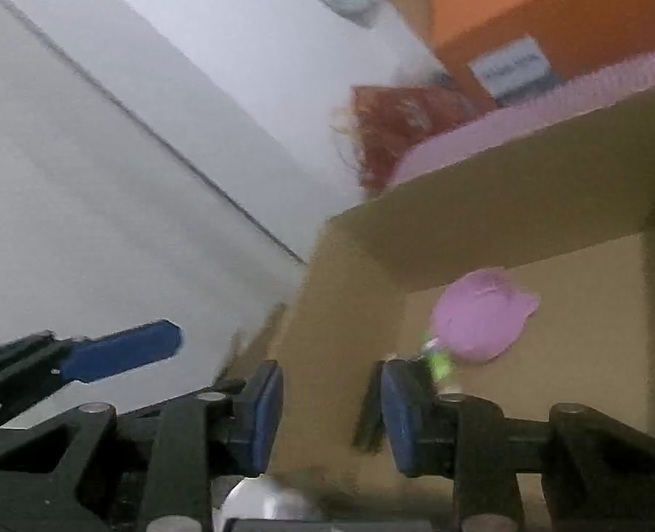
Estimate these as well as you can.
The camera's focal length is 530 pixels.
- Of the point at (x=270, y=506) and the point at (x=177, y=238), which has the smaller depth?
(A) the point at (x=270, y=506) (B) the point at (x=177, y=238)
- A
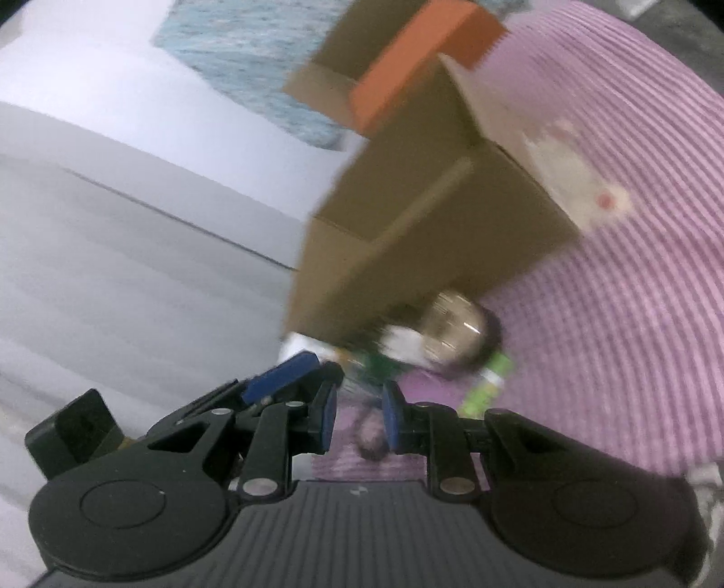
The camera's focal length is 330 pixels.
- Of the point at (x=269, y=148) and the point at (x=603, y=286), which has the smaller depth?
(A) the point at (x=603, y=286) (B) the point at (x=269, y=148)
- A
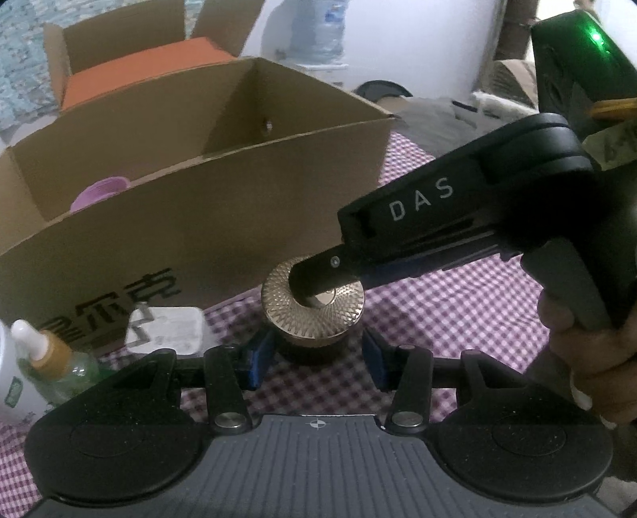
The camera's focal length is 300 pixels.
- Of the point at (x=264, y=117) and the point at (x=199, y=238), which has the smaller depth?
(A) the point at (x=264, y=117) (B) the point at (x=199, y=238)
- B
